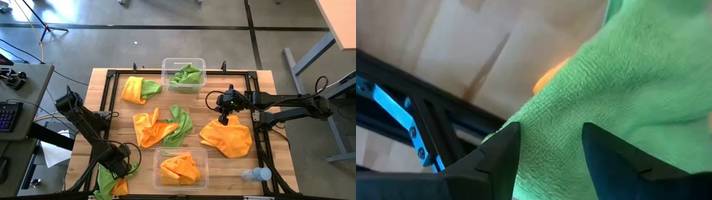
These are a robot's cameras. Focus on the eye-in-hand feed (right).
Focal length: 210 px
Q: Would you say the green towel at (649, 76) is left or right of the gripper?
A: right
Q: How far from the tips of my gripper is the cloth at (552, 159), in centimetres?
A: 1.4cm
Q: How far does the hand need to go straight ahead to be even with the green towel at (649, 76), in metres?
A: 0.020m
